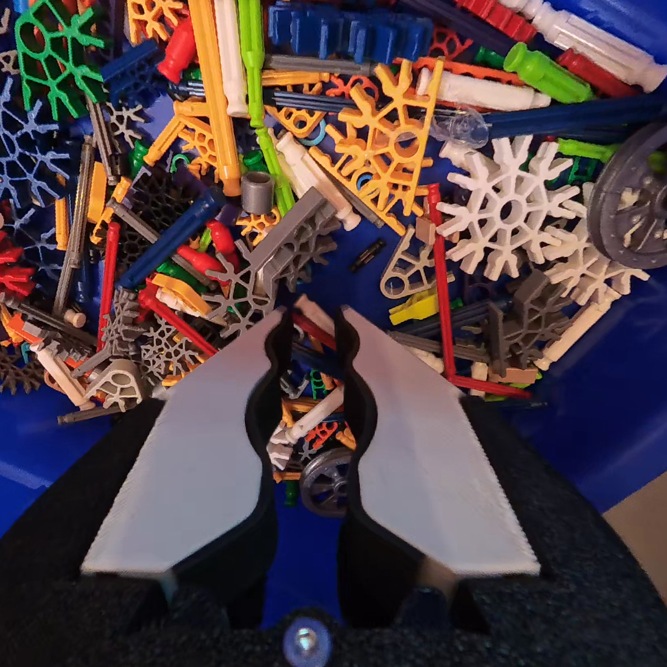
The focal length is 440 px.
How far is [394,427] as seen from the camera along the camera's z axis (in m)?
0.09

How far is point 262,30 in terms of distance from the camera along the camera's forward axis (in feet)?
0.37

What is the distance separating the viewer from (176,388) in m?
0.10

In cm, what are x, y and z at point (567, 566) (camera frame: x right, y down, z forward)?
(3.3, 3.4, 6.3)

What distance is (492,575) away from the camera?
0.201ft

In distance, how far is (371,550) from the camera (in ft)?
0.23

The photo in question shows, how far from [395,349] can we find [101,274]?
0.12 m

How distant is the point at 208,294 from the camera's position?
0.482 feet

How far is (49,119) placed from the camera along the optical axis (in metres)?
0.13

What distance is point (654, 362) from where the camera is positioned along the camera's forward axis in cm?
12.6

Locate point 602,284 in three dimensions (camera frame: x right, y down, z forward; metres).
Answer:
(0.080, -0.014, 0.137)

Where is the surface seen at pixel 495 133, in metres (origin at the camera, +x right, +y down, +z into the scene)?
(0.040, -0.049, 0.115)

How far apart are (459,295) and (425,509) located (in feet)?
0.32

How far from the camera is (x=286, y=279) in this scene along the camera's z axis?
5.71 inches
